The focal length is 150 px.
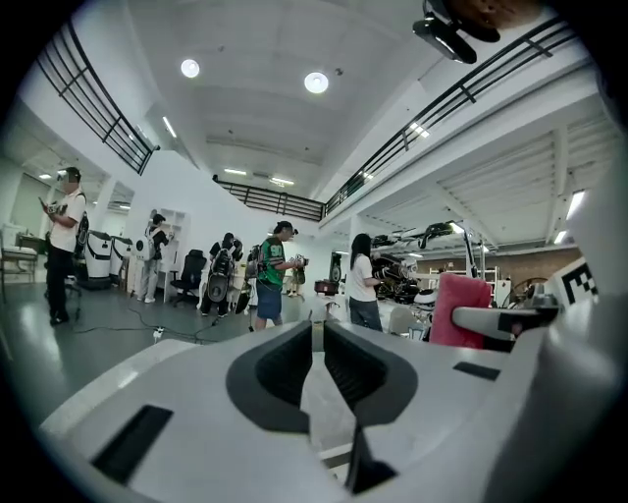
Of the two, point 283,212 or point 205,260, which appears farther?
point 283,212

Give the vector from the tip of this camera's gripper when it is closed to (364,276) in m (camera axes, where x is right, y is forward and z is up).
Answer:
(0.473, 1.365, -0.231)

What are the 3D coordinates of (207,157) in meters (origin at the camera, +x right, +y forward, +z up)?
(-4.406, 4.573, 3.654)

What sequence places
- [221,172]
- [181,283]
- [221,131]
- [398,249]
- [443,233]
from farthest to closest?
[221,172]
[221,131]
[181,283]
[398,249]
[443,233]

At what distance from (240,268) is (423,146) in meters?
3.821

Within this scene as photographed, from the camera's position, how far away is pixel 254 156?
16.424 feet

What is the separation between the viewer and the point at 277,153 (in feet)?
16.422

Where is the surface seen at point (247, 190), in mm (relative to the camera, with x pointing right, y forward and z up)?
(-2393, 4613, 2016)

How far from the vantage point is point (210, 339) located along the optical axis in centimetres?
158.2

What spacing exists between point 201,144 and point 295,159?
368.1 centimetres

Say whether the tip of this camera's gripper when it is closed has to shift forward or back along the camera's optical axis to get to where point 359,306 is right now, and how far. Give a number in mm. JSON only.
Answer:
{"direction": "forward", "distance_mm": 1388}

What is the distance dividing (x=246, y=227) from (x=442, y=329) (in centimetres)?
378.3

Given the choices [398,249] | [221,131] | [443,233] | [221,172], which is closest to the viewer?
[443,233]

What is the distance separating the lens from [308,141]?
450.7cm

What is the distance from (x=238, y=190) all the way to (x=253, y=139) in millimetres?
1972

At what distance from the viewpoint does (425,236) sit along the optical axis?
5.104 feet

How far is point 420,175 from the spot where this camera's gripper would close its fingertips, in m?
2.236

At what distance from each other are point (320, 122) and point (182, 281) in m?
5.591

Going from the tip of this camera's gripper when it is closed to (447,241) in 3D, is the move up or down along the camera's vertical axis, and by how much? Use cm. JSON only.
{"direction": "up", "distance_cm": 14.4}

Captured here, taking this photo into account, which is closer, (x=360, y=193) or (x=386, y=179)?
(x=386, y=179)

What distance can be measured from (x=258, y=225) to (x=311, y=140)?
11.535ft

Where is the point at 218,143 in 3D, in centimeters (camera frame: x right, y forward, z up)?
(-378.6, 432.6, 400.6)

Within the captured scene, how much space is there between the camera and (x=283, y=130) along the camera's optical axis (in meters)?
4.044

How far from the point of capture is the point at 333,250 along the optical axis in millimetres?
5688

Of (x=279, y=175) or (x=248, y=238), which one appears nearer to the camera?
(x=248, y=238)

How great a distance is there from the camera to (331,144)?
4595 mm

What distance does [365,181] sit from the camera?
10.538 feet
